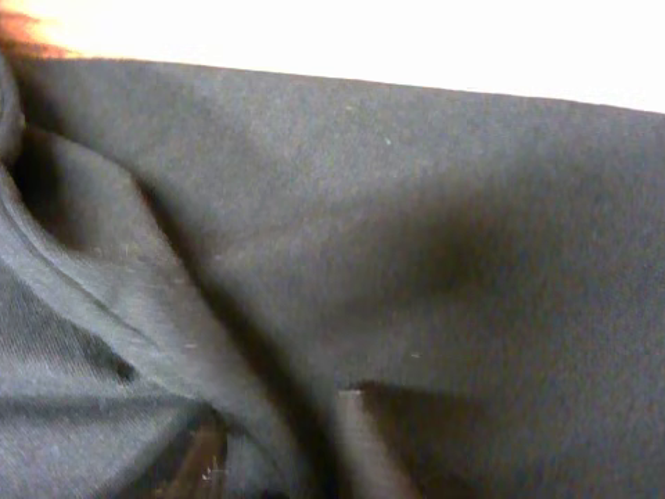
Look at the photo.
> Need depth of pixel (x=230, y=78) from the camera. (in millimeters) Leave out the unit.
138
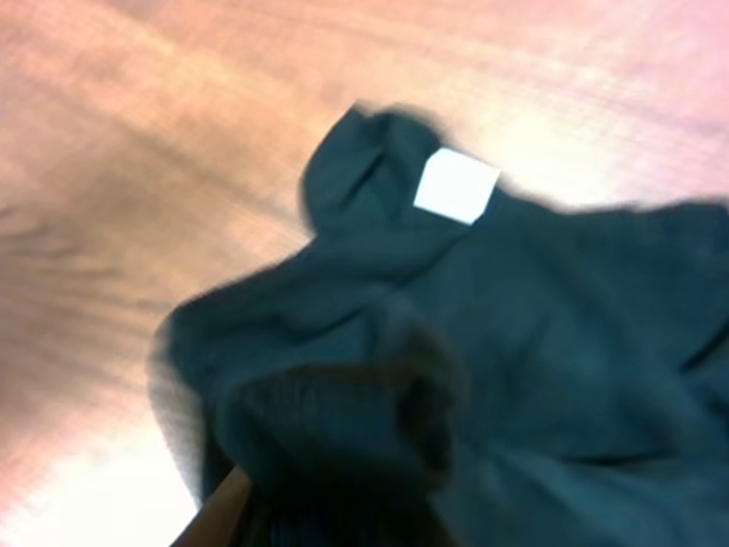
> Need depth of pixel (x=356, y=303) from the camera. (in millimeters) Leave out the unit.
310
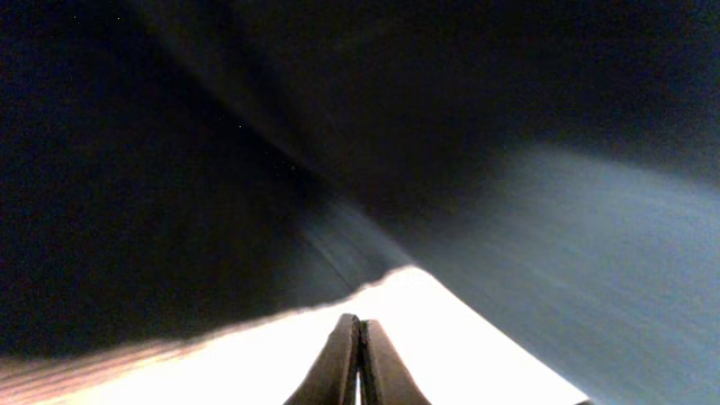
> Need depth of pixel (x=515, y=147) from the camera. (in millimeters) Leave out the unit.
112
